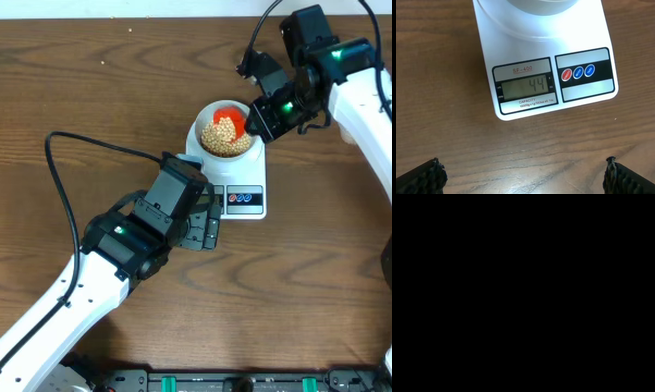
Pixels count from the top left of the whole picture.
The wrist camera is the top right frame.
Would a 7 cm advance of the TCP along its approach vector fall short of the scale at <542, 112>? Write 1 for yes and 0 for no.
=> 1
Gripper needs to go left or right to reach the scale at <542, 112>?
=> right
